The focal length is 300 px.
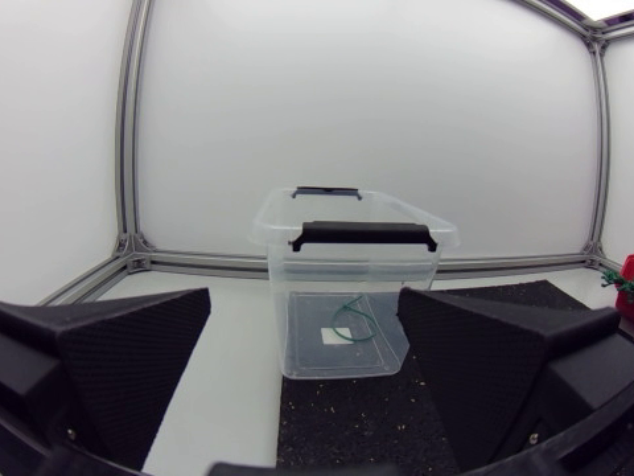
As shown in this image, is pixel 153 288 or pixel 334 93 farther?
pixel 334 93

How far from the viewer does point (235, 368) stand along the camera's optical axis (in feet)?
1.085

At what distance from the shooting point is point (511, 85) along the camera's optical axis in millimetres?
565

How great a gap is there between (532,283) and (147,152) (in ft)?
3.033

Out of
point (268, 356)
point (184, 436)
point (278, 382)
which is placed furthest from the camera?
point (268, 356)

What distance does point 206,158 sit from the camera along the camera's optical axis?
583mm

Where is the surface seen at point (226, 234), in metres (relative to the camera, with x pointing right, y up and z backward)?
(-0.196, 0.006, -0.629)

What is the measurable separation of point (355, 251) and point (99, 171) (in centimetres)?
54.0

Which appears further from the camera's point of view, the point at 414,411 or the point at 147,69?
the point at 147,69

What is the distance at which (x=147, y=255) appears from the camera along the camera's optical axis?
1.889 feet

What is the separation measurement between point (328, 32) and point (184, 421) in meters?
0.695

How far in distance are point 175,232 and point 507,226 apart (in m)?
0.814

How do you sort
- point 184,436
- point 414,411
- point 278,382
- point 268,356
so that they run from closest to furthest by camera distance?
point 184,436 < point 414,411 < point 278,382 < point 268,356

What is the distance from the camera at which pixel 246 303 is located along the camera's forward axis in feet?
1.640

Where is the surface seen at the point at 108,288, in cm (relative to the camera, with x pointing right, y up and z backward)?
(-40.0, -10.7, -47.4)

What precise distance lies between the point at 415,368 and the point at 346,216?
277 millimetres

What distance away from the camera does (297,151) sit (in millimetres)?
590

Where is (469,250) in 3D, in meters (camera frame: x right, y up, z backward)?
(0.376, -0.036, -0.671)

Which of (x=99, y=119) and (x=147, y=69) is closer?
(x=99, y=119)

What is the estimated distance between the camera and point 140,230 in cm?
60.5

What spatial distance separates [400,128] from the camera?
587 millimetres

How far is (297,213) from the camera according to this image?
19.78 inches

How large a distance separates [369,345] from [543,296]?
0.461 metres
